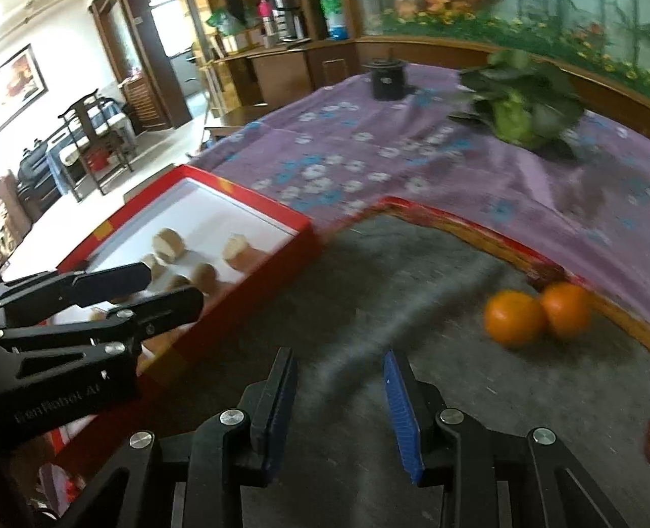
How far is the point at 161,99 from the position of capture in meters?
2.878

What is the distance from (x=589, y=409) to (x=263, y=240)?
261 millimetres

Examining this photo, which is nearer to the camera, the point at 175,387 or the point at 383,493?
the point at 383,493

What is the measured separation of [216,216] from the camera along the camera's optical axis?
0.293 meters

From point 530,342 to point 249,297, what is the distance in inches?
6.70

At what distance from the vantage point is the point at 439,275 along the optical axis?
19.5cm

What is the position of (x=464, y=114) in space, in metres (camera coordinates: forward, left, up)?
(0.331, -0.173, 0.190)

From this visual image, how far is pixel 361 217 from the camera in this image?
244 mm

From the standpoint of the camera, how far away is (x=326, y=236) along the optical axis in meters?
0.238

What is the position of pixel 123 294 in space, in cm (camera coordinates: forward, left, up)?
(16.2, 12.4, -1.7)

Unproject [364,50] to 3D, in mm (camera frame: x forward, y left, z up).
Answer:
(1178, -172, 984)

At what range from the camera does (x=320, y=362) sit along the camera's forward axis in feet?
0.564

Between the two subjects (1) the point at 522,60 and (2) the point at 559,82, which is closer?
(2) the point at 559,82

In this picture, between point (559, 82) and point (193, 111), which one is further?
point (193, 111)

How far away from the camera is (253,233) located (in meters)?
0.260

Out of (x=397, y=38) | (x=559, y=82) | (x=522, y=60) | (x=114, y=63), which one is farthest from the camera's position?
(x=114, y=63)

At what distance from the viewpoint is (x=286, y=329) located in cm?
19.1

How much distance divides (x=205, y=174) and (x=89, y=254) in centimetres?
18.2

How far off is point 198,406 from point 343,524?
107 millimetres

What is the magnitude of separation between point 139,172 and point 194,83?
1.963 meters

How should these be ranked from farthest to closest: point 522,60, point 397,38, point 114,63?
point 114,63, point 397,38, point 522,60

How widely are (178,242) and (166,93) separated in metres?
3.683

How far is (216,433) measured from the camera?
6.9 centimetres
